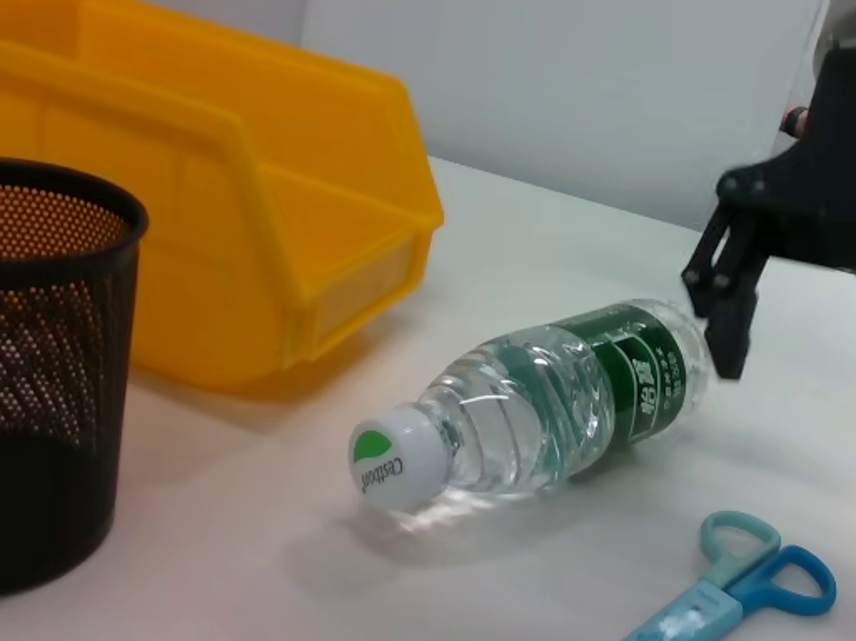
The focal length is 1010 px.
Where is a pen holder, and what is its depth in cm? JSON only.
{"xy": [49, 384], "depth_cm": 27.7}
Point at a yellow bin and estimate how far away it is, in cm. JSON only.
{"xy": [201, 234], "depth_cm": 38.1}
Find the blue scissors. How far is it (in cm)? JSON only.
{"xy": [726, 601], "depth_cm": 34.4}
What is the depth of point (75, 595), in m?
0.297
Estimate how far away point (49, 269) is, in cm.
25.9
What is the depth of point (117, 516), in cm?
33.3
